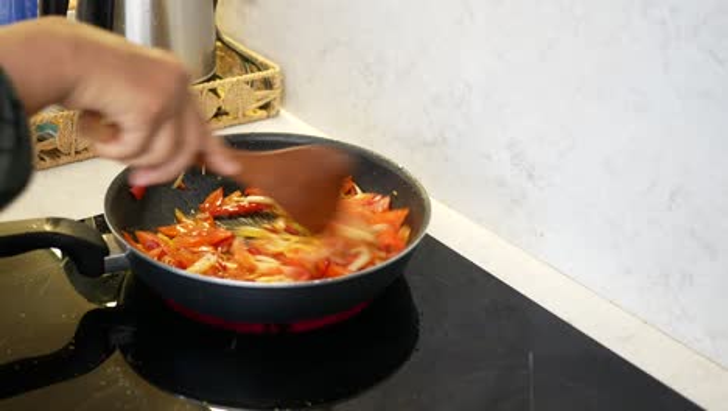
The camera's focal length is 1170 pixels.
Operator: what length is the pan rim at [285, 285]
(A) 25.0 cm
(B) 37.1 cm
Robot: (A)
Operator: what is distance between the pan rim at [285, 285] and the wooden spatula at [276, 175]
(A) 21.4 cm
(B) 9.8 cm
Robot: (B)
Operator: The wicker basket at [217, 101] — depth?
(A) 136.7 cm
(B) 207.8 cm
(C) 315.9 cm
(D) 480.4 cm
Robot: (A)
